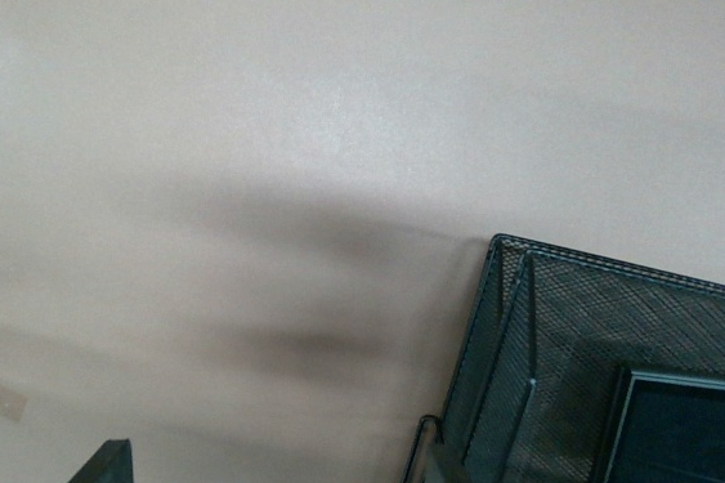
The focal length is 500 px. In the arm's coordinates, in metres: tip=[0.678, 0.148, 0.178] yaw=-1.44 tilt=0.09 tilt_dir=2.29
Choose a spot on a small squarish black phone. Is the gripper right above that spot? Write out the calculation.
Small squarish black phone: at (665, 463)
Spot straight below the gripper: (317, 315)
Gap right in the image ≈ 0.189 m
Gap up in the image ≈ -0.059 m
Image right, in the arm's axes = (cos(yaw), sin(yaw)) = (cos(-1.44), sin(-1.44)) = (0.130, -0.991)
Image up, in the arm's axes = (-sin(yaw), cos(yaw)) = (0.991, 0.130)
Move = gap right * image right + gap up * image up = 0.189 * (0.130, -0.991) + (-0.059) * (0.991, 0.130) = (-0.034, -0.195) m
Target = tip + move = (0.678, 0.148) + (-0.034, -0.195) = (0.644, -0.047) m
Distance to move = sqrt((-0.034)^2 + (-0.195)^2) = 0.198 m
Lined up (within 0.02 m)? 0.198 >= 0.02, so no
